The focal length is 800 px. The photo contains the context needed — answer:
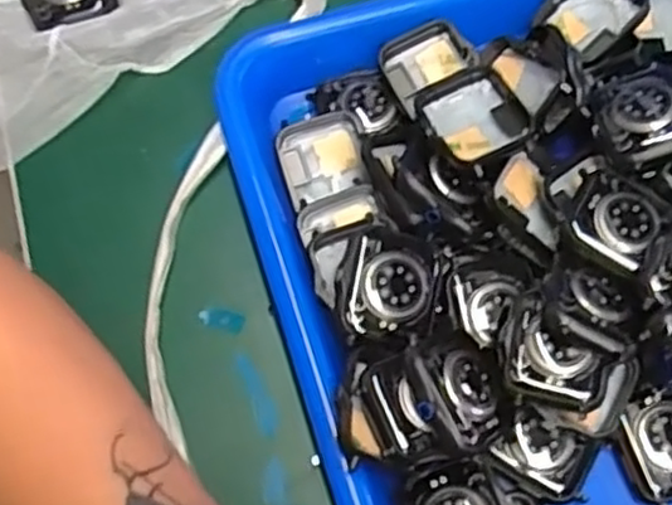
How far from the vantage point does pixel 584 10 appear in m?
0.349

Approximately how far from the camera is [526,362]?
10.93 inches

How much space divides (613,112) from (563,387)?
114 mm

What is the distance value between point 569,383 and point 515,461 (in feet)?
0.116

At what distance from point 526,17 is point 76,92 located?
19.9 centimetres

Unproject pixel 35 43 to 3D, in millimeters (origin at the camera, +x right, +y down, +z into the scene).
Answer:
(-129, -90, 358)

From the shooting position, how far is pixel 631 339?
0.274 meters

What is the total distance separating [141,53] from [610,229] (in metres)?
0.215

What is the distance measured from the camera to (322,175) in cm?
33.4

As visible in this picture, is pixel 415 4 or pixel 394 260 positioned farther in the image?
pixel 415 4

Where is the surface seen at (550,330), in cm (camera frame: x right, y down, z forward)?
(7.5, 2.7, 27.4)

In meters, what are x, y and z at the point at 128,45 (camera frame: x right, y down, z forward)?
(-0.090, -0.090, 0.361)

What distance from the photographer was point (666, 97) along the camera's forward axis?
299 millimetres

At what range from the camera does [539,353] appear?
10.91 inches

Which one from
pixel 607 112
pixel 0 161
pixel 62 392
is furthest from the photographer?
pixel 0 161

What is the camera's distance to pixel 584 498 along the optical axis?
28.1 cm

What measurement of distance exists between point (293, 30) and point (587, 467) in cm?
21.1

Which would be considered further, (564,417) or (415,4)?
(415,4)

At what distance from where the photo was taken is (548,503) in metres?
0.279

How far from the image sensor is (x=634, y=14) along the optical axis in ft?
1.092

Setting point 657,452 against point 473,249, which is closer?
point 657,452

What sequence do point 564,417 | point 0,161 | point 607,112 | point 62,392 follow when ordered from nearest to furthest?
point 62,392 < point 564,417 < point 607,112 < point 0,161

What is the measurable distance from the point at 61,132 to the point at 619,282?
239 mm
